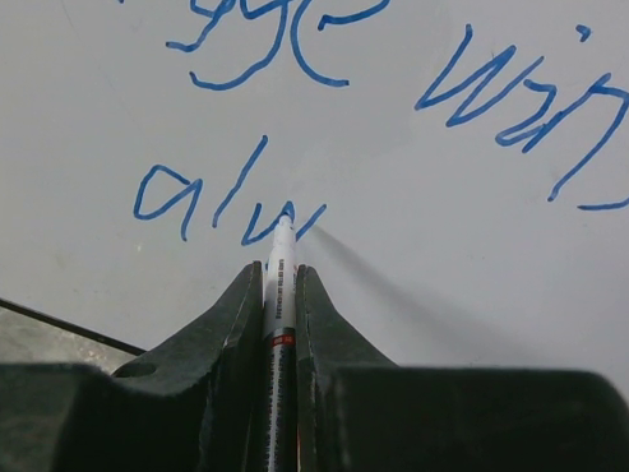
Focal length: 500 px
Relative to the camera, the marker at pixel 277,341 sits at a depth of 118mm.
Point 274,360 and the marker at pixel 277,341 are 7mm apart.
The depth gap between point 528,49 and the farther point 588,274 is 42mm.
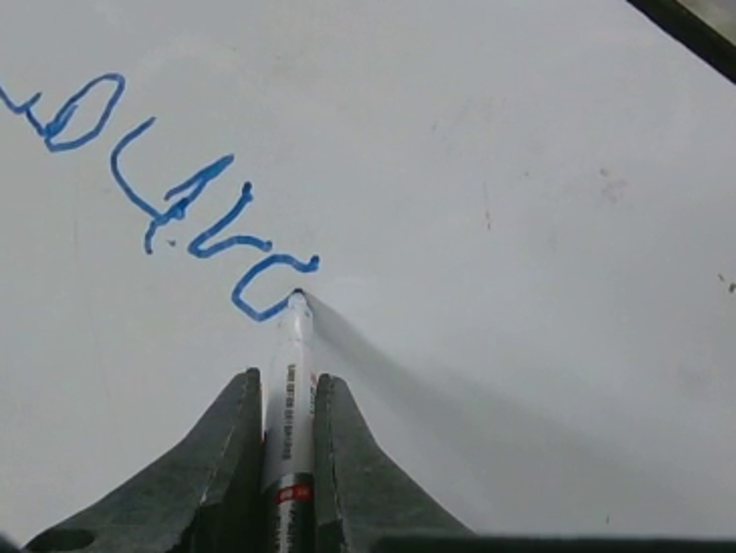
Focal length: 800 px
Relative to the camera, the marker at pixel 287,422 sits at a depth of 128mm.
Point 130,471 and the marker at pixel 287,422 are 107mm apart.
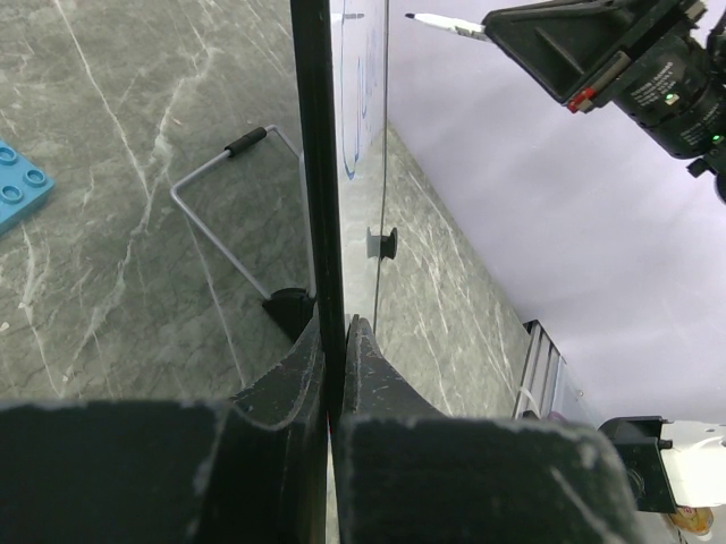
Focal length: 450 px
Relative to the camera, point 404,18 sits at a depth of 582mm.
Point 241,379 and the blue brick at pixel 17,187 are 163mm apart.
